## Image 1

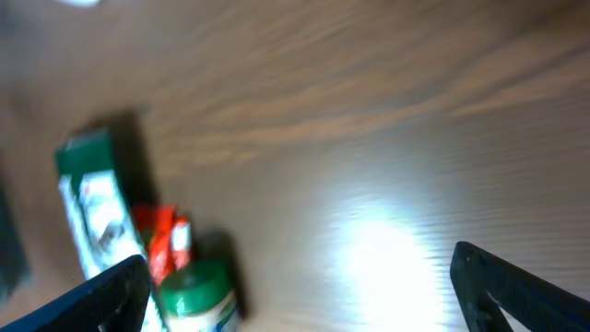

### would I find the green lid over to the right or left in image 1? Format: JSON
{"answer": "left"}

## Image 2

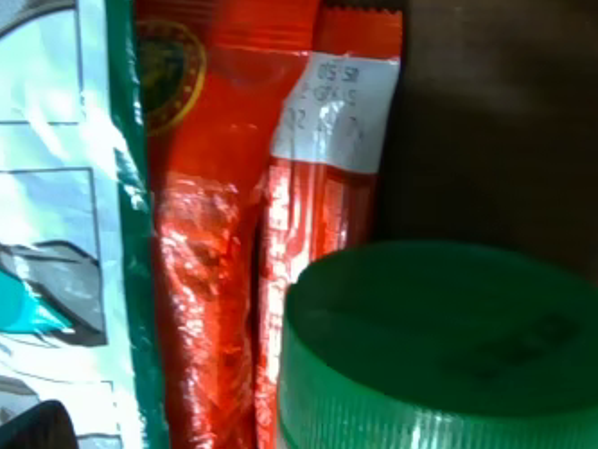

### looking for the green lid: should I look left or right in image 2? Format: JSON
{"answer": "right"}

